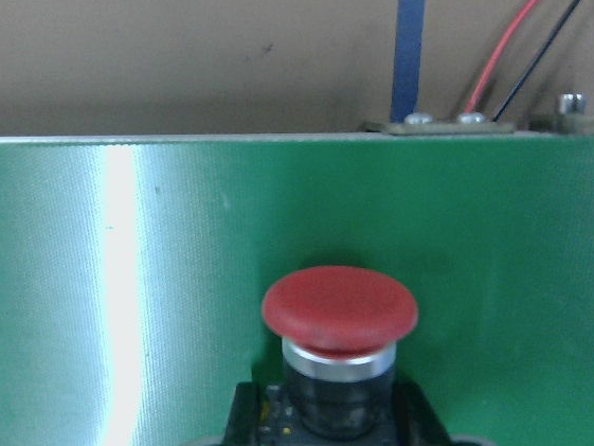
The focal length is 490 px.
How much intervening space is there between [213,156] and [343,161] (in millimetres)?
37

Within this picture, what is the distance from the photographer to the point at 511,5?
19.0cm

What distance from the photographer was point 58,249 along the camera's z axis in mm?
151

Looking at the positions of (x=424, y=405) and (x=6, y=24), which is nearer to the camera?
(x=424, y=405)

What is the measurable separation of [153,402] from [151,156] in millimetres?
81

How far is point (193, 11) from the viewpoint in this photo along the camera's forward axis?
0.199m

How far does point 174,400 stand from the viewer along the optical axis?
160 mm

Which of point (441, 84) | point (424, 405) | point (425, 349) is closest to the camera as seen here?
point (424, 405)

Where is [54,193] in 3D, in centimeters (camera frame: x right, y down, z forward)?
(-7.3, -0.9, 14.7)

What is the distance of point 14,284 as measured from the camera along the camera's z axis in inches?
6.10

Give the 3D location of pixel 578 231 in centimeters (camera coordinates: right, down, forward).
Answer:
(7.9, 0.2, 13.9)

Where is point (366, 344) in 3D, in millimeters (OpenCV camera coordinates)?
(17, 29, 117)

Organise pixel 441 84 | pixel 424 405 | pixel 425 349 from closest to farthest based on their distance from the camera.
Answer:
pixel 424 405
pixel 425 349
pixel 441 84

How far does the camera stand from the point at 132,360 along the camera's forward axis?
15.8 cm

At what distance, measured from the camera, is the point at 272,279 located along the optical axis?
0.149 m

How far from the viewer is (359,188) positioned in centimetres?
14.1

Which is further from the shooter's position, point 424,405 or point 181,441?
point 181,441

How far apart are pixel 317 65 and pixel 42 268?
0.414ft

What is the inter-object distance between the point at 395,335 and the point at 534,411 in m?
0.066

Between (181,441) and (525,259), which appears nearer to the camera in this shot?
(525,259)

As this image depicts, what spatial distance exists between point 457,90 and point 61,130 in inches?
6.57

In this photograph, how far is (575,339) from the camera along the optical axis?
5.76 inches

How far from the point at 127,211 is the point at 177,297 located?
0.030 metres
